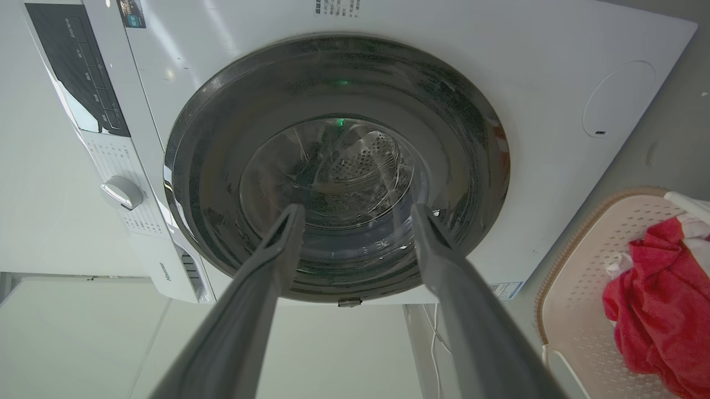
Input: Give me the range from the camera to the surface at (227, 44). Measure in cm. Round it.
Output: 30cm
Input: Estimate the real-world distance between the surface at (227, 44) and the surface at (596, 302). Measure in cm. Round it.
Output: 67cm
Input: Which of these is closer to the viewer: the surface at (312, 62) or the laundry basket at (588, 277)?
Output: The surface at (312, 62)
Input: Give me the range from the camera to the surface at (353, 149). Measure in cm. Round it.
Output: 45cm
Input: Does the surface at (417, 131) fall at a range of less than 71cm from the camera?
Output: Yes
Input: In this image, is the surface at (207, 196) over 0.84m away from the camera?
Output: No
